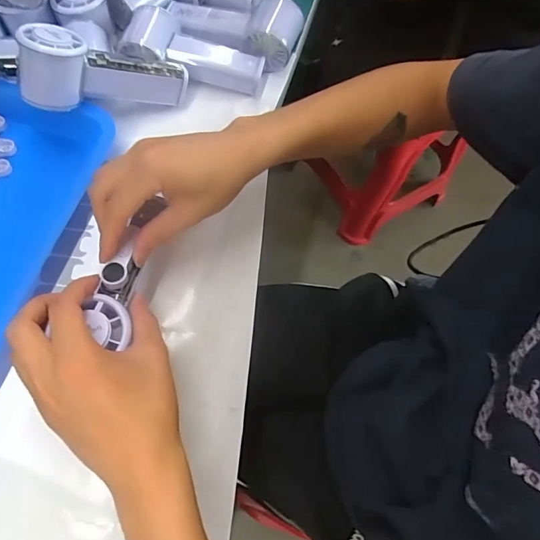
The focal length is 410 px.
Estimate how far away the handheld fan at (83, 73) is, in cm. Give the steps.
Edges: (18, 73), (187, 73)
Real size ≈ 16.0 cm
Size in pixels = 187 − 18 = 169 px
Distance = focal length × real size / size in pixels = 410 × 16.0 / 169 = 38.8 cm
